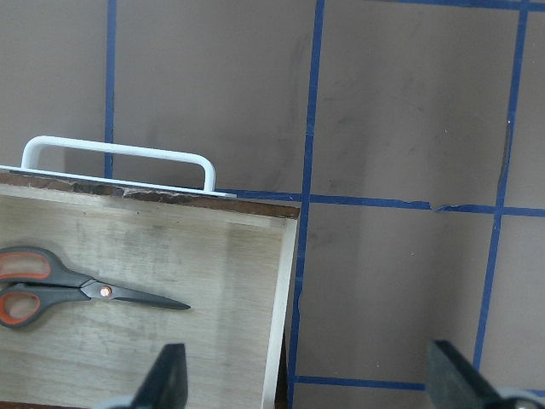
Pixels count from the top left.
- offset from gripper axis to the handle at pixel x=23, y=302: left 0.254 meters, down 0.056 meters
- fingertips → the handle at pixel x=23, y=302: 0.333 meters
